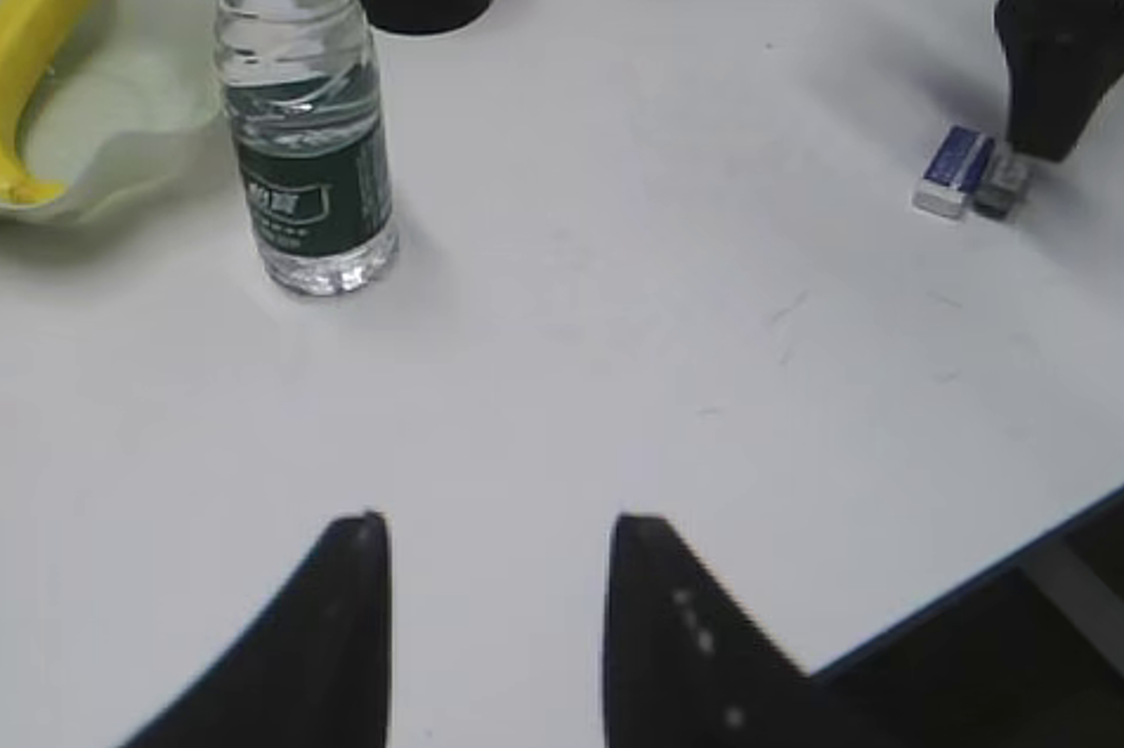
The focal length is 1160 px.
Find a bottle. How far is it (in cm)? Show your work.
Location: (293, 34)
Edges: (225, 91), (375, 60)
Apparent size = √((375 - 225)² + (91 - 60)²) = 153 px
Actual size ≈ 5.5 cm
Distance = focal length × actual size / apparent size = 1160 × 5.5 / 153 = 41.7 cm
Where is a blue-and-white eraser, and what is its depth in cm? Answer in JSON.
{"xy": [945, 189], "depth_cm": 50.0}
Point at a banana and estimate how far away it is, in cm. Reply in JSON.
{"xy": [27, 24], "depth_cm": 54.8}
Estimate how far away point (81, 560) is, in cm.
40.3
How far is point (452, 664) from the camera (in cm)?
37.4
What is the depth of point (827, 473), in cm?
41.8
